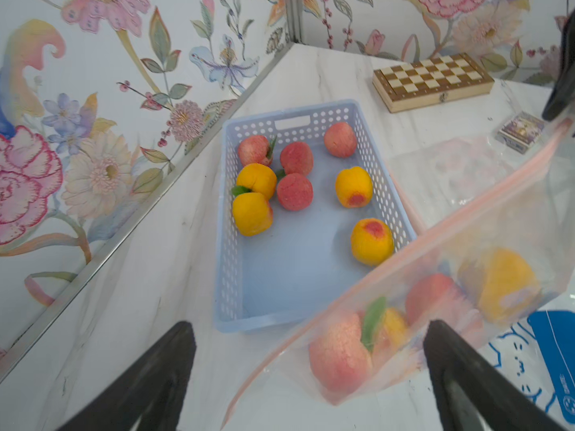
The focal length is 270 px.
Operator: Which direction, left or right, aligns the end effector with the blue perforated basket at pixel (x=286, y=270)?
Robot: Left, no doubt.
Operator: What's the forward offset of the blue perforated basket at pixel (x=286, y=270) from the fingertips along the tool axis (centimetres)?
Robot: 24.3 centimetres forward.
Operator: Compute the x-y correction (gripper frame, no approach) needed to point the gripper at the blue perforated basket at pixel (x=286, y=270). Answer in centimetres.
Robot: You'd move 3.6 centimetres left and 19.9 centimetres down.
